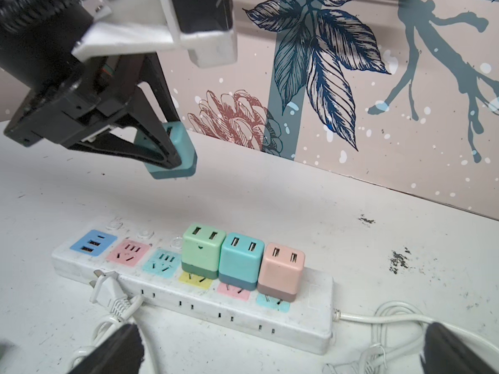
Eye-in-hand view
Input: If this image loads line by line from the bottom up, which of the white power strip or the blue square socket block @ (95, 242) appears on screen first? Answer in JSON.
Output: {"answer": "the white power strip"}
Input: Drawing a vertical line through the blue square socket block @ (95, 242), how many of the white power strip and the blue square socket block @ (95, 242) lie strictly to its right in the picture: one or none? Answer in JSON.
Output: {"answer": "one"}
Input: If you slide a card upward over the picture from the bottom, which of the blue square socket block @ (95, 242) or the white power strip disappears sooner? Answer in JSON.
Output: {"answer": "the white power strip"}
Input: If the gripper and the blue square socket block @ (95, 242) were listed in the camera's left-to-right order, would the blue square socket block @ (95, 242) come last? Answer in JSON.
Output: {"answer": "no"}
